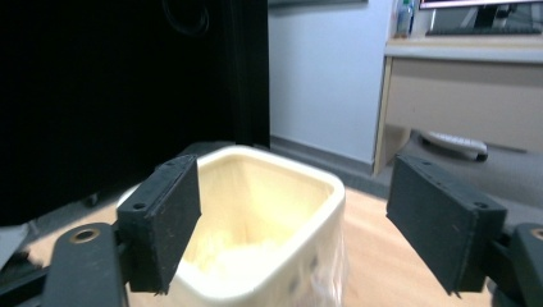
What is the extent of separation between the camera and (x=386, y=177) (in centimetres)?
159.2

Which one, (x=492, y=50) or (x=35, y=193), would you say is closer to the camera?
(x=35, y=193)

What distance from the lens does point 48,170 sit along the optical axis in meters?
0.915

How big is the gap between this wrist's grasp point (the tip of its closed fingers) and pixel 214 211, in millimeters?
242

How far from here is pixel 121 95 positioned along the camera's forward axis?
3.347ft

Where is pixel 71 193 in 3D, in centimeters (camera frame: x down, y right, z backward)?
(14.6, -71.6, -98.9)

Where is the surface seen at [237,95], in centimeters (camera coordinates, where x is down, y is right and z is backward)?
(-27.9, -16.1, -134.1)

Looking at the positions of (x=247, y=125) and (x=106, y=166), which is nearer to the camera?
(x=106, y=166)

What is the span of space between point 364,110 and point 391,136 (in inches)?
10.82

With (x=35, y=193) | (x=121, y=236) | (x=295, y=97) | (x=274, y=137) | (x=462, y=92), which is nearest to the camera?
(x=121, y=236)

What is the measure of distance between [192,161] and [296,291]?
0.537 ft

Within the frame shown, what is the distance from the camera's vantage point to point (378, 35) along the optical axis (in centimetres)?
131.2

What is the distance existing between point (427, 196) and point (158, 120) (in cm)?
120.0

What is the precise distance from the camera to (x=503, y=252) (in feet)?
0.207

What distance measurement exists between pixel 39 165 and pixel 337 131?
138.3 centimetres

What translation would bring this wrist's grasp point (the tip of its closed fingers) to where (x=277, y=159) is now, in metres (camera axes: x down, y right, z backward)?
(0.000, -0.002, -0.192)

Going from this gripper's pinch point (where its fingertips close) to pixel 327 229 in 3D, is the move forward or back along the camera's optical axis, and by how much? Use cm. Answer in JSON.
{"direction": "forward", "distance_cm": 10.5}

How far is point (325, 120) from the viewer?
167.2 centimetres

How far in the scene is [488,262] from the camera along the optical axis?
2.64 inches

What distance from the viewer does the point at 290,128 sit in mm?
1873

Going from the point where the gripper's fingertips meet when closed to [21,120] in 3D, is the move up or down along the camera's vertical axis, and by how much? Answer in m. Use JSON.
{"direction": "up", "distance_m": 0.104}

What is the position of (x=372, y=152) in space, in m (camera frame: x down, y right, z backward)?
(-0.002, 0.570, -1.571)

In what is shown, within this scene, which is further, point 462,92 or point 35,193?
point 462,92

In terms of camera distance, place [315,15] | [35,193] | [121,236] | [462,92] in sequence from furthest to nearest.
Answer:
[315,15], [462,92], [35,193], [121,236]

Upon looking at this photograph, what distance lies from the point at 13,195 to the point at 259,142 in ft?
3.429

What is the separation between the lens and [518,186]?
141.7cm
